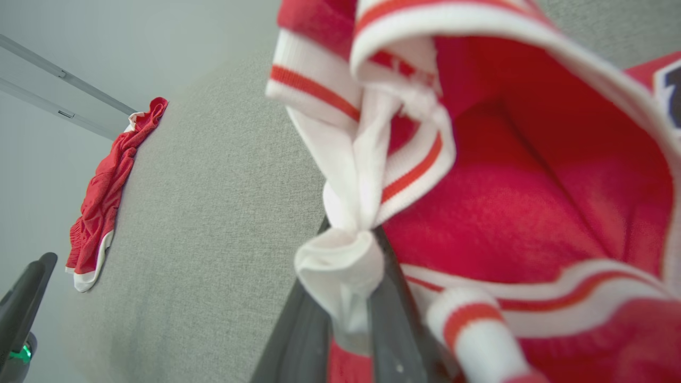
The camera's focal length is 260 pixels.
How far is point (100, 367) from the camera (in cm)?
27.5
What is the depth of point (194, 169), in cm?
30.0
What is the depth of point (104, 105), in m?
0.991
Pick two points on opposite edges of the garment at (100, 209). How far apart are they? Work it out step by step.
Real size ≈ 28.8 cm
Endpoints: (73, 278), (140, 112)
Apparent size = sqrt((140 - 73)^2 + (278 - 112)^2) = 179 px
